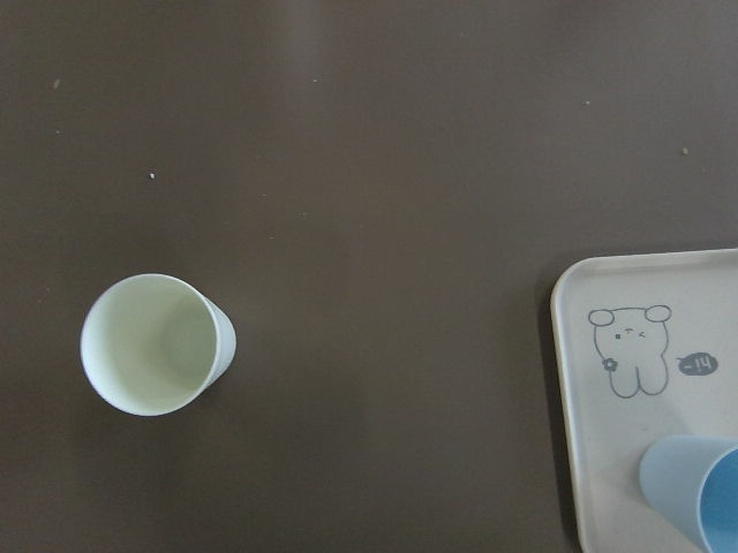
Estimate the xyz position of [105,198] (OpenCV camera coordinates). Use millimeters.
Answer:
(-190, -58, 386)

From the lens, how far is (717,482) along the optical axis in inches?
14.31

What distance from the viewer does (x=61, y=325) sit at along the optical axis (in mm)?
376

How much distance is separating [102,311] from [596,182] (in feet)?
1.123

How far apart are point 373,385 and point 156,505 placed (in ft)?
0.549

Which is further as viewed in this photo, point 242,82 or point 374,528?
point 242,82

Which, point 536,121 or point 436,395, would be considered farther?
point 536,121

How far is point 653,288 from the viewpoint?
0.384m

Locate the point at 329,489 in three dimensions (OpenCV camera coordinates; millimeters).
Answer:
(-28, 143, 366)

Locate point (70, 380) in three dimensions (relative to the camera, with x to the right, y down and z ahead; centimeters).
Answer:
(-20.7, 7.0, 37.1)

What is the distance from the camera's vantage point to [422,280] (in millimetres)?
384

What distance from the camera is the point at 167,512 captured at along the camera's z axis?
0.363m

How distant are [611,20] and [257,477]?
426 millimetres

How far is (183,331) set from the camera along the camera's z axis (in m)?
0.374

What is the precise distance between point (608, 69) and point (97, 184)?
388 millimetres

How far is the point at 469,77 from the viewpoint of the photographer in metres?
0.401

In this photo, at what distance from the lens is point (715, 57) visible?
0.407 m

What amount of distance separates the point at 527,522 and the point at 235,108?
1.177ft

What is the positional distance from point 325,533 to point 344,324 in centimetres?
14.2

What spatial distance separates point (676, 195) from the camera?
0.394 m
